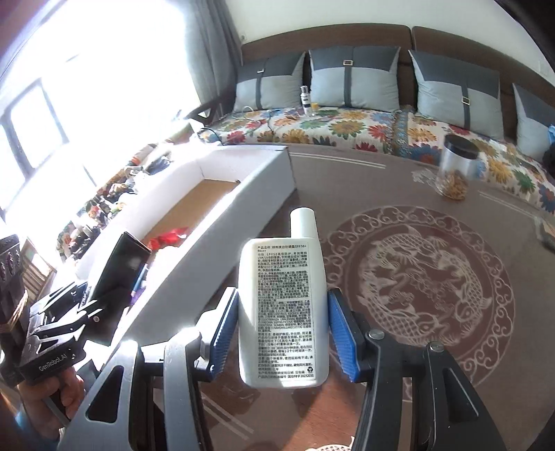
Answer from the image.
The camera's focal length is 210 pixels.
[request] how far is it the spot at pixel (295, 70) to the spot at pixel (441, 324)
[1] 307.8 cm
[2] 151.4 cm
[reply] 2
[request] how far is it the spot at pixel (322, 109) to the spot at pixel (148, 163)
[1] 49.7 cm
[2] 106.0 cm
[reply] 2
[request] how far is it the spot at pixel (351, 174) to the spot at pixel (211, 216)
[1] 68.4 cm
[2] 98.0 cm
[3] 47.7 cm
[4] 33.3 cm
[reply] 4
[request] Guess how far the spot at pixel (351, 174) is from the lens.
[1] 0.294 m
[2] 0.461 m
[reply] 2
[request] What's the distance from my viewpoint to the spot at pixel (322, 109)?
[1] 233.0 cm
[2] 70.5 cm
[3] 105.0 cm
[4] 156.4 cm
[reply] 3
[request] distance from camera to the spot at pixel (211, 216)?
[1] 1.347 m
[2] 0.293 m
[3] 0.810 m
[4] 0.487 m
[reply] 2
